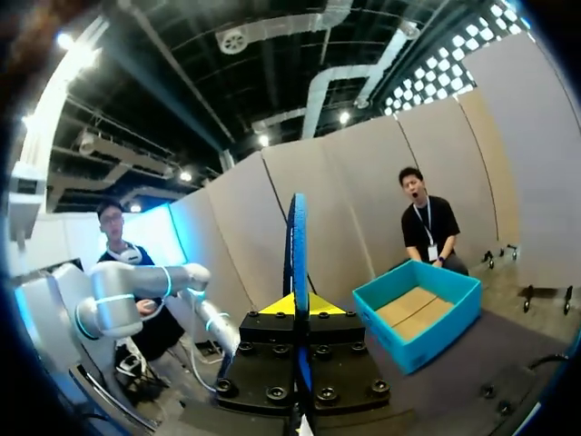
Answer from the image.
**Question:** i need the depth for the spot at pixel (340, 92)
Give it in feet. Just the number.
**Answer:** 16.0

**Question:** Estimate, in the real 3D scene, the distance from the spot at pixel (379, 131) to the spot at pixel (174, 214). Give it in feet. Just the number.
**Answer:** 7.6

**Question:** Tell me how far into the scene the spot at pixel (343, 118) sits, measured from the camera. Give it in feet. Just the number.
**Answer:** 17.6

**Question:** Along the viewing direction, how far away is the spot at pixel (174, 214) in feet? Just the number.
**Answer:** 5.8

